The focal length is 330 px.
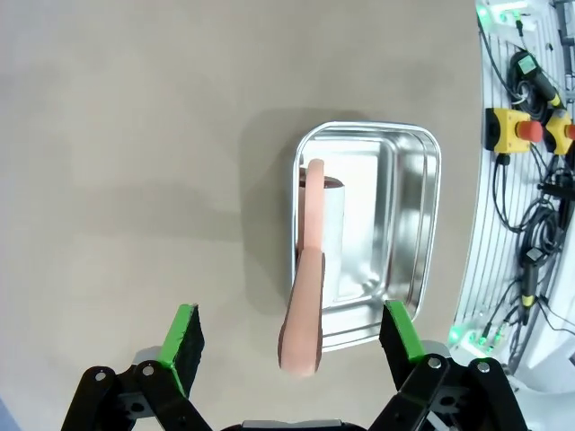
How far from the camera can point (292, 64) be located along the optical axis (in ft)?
0.81

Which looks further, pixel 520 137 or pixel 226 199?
pixel 520 137

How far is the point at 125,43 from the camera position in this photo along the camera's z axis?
0.669ft

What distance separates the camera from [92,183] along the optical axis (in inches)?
8.87

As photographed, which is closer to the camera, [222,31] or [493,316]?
[222,31]

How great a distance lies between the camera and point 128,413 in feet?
0.30

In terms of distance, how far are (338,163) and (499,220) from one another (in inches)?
19.30

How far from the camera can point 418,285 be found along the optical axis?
27.9 cm

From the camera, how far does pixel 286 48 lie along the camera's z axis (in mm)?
241

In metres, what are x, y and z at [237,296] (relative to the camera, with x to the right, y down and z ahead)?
(-0.044, 0.068, 0.286)

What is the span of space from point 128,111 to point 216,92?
0.07 meters

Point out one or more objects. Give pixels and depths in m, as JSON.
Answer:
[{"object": "handle", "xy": [305, 313], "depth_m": 0.144}, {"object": "steel pan", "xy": [431, 225], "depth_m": 0.259}, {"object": "smooth table", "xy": [134, 135], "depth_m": 0.226}, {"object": "red button", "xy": [532, 131], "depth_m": 0.415}]

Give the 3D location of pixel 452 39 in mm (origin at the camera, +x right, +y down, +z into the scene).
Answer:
(178, -194, 280)

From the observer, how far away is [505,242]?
0.60 metres

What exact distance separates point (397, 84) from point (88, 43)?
0.892 ft

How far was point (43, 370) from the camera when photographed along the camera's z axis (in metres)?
0.25

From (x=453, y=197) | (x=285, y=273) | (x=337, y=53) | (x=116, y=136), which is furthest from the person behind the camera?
(x=453, y=197)

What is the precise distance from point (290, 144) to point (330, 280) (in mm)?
115
